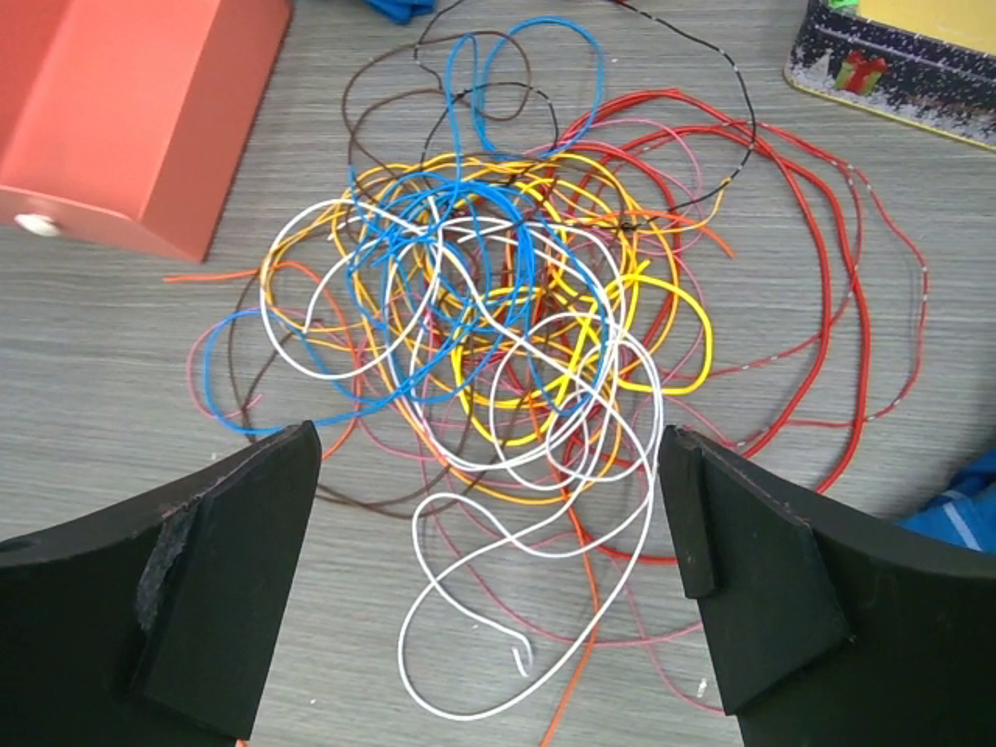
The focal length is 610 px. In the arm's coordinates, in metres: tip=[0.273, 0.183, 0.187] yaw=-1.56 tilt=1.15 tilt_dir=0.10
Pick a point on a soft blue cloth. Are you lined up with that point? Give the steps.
Soft blue cloth: at (959, 517)
Spot straight below the gripper: (555, 493)
Offset right in the image ≈ 0.170 m
Offset up in the image ≈ -0.013 m
Image right, in the arm's axes = (cos(yaw), sin(yaw)) = (cos(-1.56), sin(-1.56)) = (0.011, -1.000)
Image up, in the arm's axes = (-sin(yaw), cos(yaw)) = (1.000, 0.011)
Move = offset right × image right + offset up × image up = 0.170 × (0.011, -1.000) + (-0.013) × (1.000, 0.011) = (-0.011, -0.170) m
Target = tip + move = (0.273, 0.183) + (-0.011, -0.170) = (0.262, 0.013) m
Length of the move = √((-0.011)² + (-0.170)²) = 0.170 m
Lined up (within 0.02 m)? 0.170 ≥ 0.02, so no
